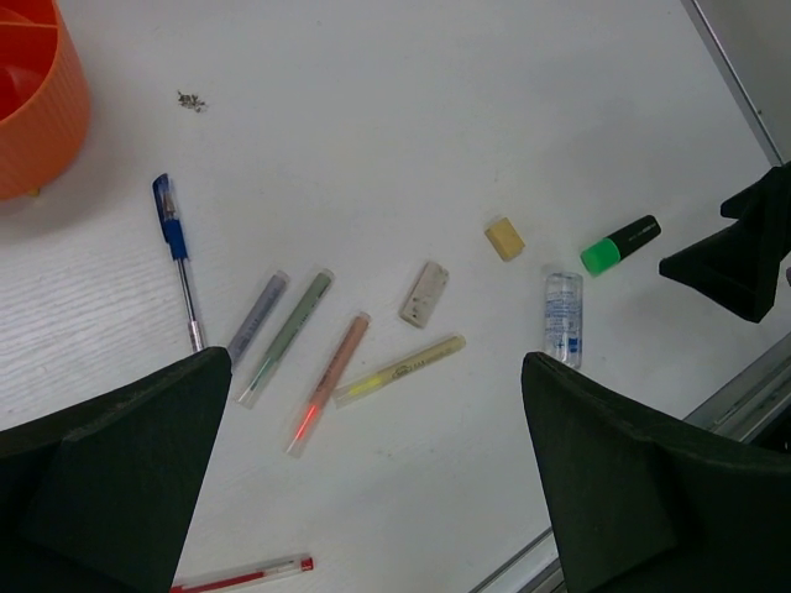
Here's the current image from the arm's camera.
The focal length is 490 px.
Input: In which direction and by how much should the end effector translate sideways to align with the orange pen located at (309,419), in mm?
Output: For the orange pen located at (309,419): 53 millimetres to the left.
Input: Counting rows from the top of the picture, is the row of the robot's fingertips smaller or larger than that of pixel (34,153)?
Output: The row number is larger for the robot's fingertips.
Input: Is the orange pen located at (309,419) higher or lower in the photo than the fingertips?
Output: The orange pen located at (309,419) is lower in the photo.
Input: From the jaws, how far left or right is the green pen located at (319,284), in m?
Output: Roughly 0.050 metres to the left.
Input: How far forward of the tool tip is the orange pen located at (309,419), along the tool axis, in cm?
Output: Close to 7.5 centimetres.
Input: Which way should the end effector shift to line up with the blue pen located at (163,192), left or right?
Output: My answer: left.
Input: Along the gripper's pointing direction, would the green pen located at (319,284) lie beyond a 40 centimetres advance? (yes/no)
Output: No.
